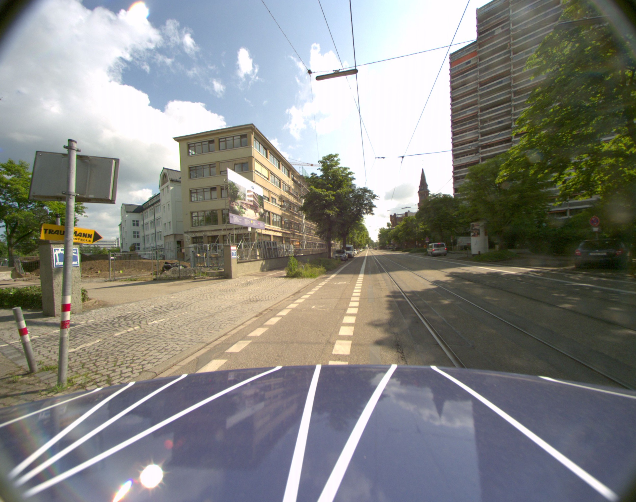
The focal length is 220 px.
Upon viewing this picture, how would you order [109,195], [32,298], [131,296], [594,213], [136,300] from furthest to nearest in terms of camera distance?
1. [594,213]
2. [131,296]
3. [136,300]
4. [32,298]
5. [109,195]

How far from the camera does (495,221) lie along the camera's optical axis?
24.8m

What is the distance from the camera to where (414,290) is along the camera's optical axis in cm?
799

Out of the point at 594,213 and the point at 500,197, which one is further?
the point at 500,197

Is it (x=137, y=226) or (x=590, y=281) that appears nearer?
(x=590, y=281)

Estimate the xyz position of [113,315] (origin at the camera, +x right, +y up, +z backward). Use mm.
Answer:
(-5764, -1733, -6261)

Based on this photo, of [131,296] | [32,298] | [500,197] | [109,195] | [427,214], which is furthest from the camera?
[427,214]

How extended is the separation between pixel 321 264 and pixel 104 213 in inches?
575

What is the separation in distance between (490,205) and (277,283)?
2101 cm

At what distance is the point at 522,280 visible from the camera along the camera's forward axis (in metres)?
9.31

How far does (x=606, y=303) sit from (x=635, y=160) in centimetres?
972

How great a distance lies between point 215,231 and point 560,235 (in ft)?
137

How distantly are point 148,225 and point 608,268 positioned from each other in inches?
3746

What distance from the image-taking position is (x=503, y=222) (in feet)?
71.2

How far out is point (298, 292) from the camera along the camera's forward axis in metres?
9.65

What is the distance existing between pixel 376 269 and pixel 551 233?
18.5m

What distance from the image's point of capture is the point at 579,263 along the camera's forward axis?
1144 cm

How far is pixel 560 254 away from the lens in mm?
20178

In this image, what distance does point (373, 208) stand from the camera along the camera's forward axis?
32022mm

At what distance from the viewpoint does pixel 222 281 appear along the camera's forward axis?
12715 millimetres

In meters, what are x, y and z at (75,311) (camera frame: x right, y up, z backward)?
(-6.58, -1.57, -6.03)

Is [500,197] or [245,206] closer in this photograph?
[245,206]

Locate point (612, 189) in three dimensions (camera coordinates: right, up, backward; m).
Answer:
(16.74, 3.68, -12.77)
